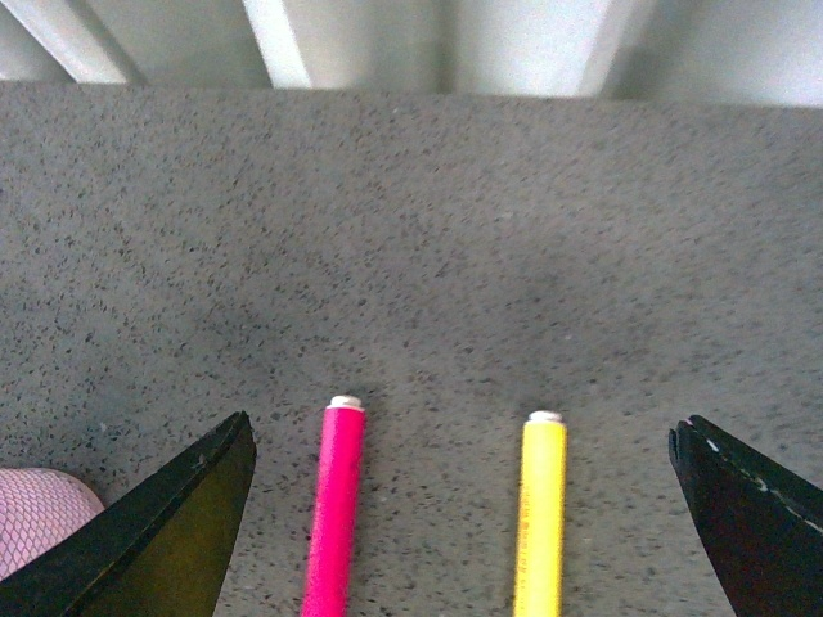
[request] Side of the pink pen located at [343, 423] with respect to the end effector: left or right? Tell me briefly.
[reply] Left, judging by the image.
[request] Give the along-axis distance from the fingertip plane to the pink pen. Roughly is fine. Answer in a sentence.
[reply] That'd be 8 cm.
